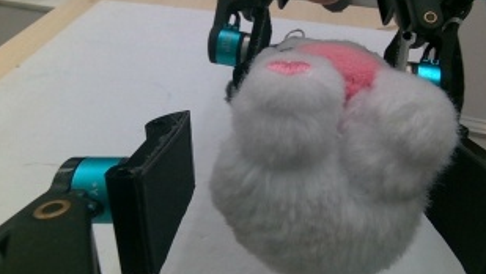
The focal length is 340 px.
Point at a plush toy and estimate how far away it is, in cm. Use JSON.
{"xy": [337, 147], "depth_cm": 5.3}
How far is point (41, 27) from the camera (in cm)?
51.7
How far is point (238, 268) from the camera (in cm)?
24.4
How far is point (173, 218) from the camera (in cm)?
11.2
